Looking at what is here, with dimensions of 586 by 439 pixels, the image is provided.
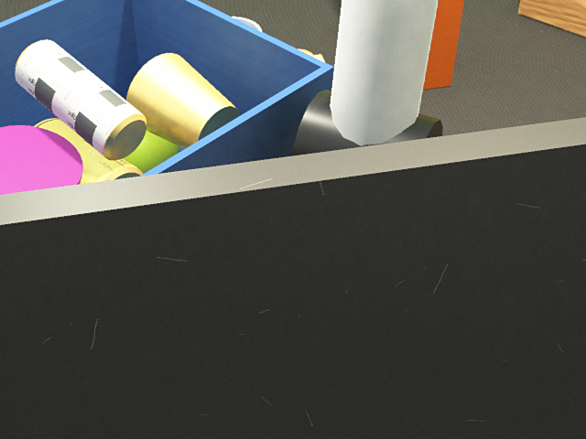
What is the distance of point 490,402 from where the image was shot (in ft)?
1.831

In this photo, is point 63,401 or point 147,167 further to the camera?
point 147,167

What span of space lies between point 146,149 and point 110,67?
0.571 ft

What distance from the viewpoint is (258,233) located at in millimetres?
421

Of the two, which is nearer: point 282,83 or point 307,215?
point 307,215

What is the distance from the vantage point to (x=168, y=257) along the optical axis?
1.369 ft

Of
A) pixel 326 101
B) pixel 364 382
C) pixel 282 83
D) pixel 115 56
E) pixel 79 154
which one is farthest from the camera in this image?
pixel 115 56

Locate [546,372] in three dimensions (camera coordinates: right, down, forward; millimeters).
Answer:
(152, 92, 550)

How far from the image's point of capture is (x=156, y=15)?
3.357 ft

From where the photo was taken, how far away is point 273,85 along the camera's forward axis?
943 mm

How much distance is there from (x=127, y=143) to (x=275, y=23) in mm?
1989

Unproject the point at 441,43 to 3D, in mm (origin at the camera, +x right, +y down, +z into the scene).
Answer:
(393, -465, 2421)

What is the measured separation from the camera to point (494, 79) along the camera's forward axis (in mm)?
2557

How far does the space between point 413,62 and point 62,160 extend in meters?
0.338

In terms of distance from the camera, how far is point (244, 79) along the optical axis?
97.1 cm

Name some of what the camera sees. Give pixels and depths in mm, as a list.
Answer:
- cup [179,101]: 883 mm

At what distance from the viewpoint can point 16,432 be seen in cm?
47.4

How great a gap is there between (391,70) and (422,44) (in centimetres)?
3.3
